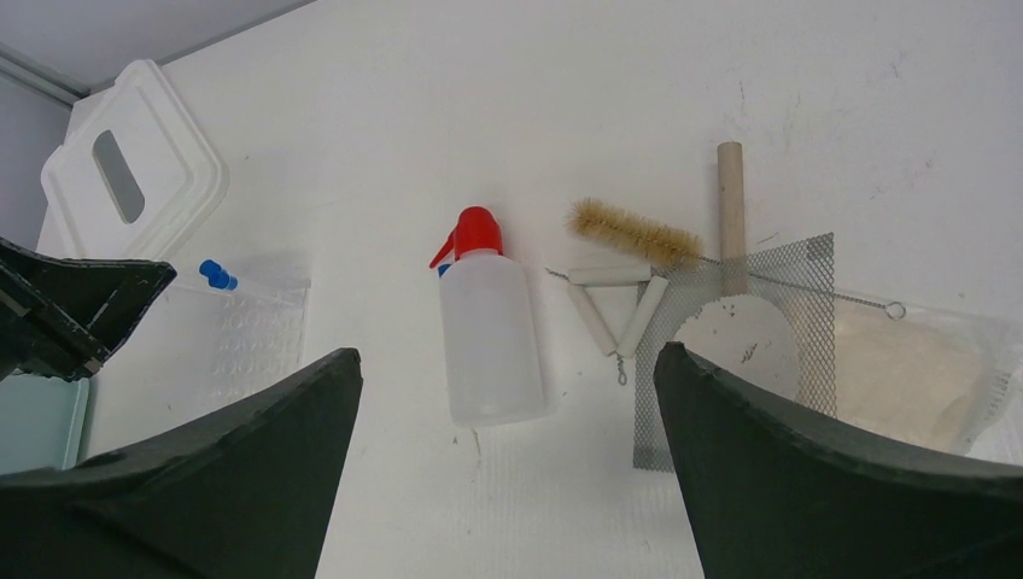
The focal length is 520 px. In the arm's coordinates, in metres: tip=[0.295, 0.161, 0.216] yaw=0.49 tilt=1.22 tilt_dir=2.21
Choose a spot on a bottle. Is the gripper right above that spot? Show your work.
Bottle: pixel (495, 386)
Where the gripper would land: (637, 412)
Gap right in the image ≈ -0.074 m
Gap up in the image ≈ 0.014 m
Image right, in the arm's axes = (cos(yaw), sin(yaw)) = (cos(0.49), sin(0.49)) = (0.882, 0.471)
Image up, in the arm's axes = (-sin(yaw), cos(yaw)) = (-0.471, 0.882)
Move = gap right × image right + gap up × image up = -0.074 × (0.882, 0.471) + 0.014 × (-0.471, 0.882) = (-0.072, -0.023) m
Goal = tip + move = (0.295, 0.161) + (-0.072, -0.023) = (0.223, 0.138) m
Distance to move = √((-0.072)² + (-0.023)²) = 0.076 m
Lined up (within 0.02 m)? 0.076 ≥ 0.02, so no
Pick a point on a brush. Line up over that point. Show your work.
Brush: pixel (602, 222)
Where the gripper would land: (637, 412)
Gap right in the image ≈ -0.011 m
Gap up in the image ≈ 0.124 m
Image right, in the arm's axes = (cos(yaw), sin(yaw)) = (cos(0.49), sin(0.49)) = (0.882, 0.471)
Image up, in the arm's axes = (-sin(yaw), cos(yaw)) = (-0.471, 0.882)
Move = gap right × image right + gap up × image up = -0.011 × (0.882, 0.471) + 0.124 × (-0.471, 0.882) = (-0.068, 0.104) m
Goal = tip + move = (0.295, 0.161) + (-0.068, 0.104) = (0.227, 0.265) m
Distance to move = √((-0.068)² + 0.104²) = 0.124 m
Lined up before moving (within 0.02 m)? 0.124 ≥ 0.02, so no
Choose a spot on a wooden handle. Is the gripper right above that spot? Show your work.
Wooden handle: pixel (730, 150)
Where the gripper would land: (637, 412)
Gap right in the image ≈ 0.073 m
Gap up in the image ≈ 0.150 m
Image right, in the arm's axes = (cos(yaw), sin(yaw)) = (cos(0.49), sin(0.49)) = (0.882, 0.471)
Image up, in the arm's axes = (-sin(yaw), cos(yaw)) = (-0.471, 0.882)
Move = gap right × image right + gap up × image up = 0.073 × (0.882, 0.471) + 0.150 × (-0.471, 0.882) = (-0.006, 0.167) m
Goal = tip + move = (0.295, 0.161) + (-0.006, 0.167) = (0.289, 0.328) m
Distance to move = √((-0.006)² + 0.167²) = 0.167 m
Lined up (within 0.02 m)? 0.167 ≥ 0.02, so no
